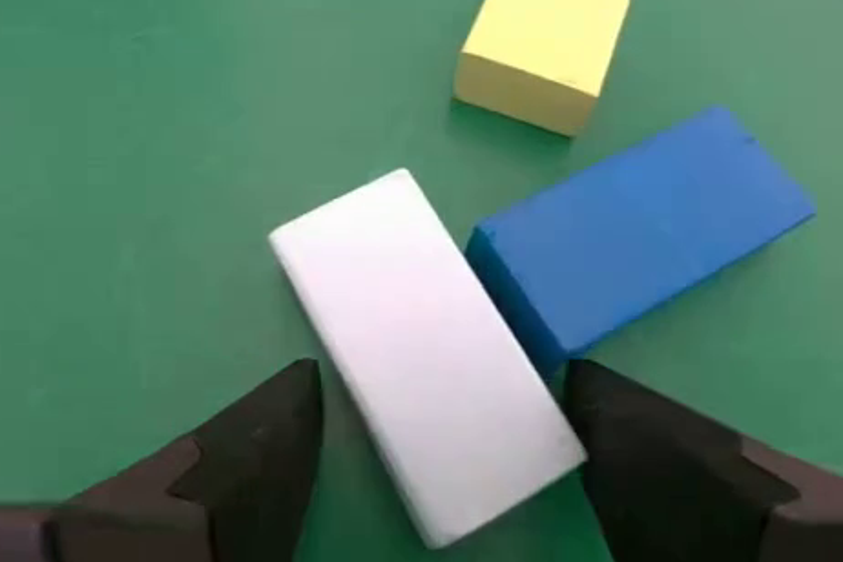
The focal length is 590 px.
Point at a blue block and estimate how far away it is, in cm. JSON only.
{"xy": [608, 243], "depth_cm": 9.7}
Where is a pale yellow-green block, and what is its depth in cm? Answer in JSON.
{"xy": [539, 44], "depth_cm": 11.2}
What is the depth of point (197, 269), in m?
0.11
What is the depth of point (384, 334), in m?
0.09
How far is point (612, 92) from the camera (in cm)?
12.6
